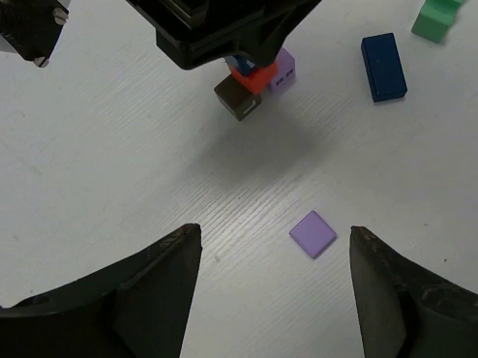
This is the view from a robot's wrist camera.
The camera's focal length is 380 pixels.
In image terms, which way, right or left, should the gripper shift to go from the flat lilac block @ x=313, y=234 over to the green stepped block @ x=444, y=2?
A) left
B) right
B
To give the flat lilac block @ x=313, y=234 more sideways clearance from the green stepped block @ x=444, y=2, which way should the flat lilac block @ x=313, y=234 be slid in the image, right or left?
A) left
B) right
A
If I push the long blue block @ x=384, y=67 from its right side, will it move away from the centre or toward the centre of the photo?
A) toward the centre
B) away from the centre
A
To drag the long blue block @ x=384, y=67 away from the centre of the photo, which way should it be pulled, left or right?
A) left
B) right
B
